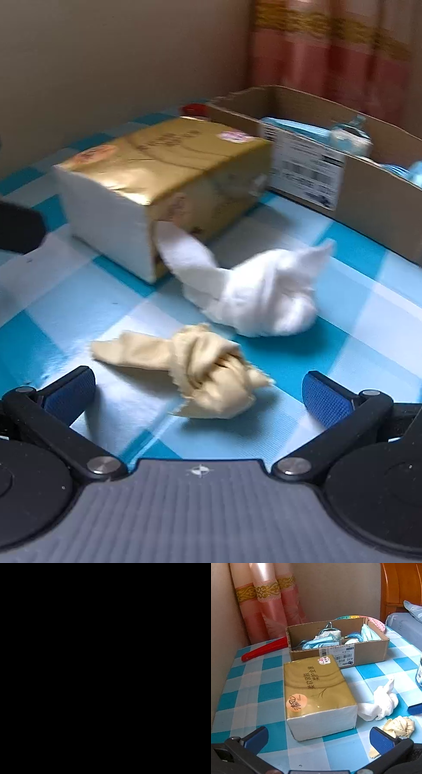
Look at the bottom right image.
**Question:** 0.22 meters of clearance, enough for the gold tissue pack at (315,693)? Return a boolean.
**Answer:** True

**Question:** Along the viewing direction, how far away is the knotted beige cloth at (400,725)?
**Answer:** 0.199 meters

